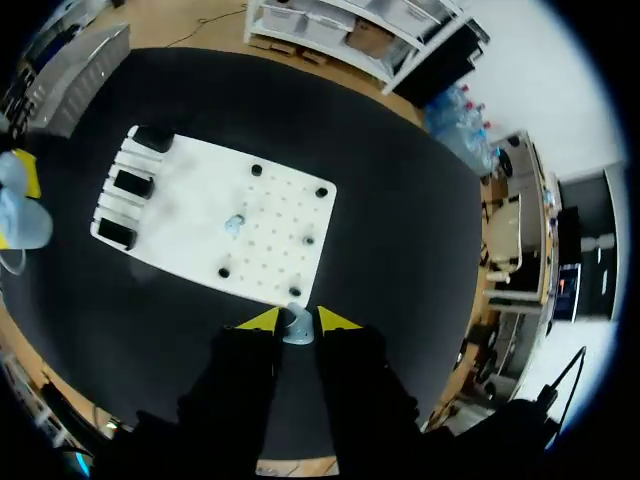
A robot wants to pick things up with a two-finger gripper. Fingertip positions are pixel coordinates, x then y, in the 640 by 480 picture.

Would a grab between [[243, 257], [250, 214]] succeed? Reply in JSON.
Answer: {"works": false, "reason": "slips"}

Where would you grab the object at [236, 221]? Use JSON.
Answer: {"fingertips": [[222, 217], [250, 233]]}

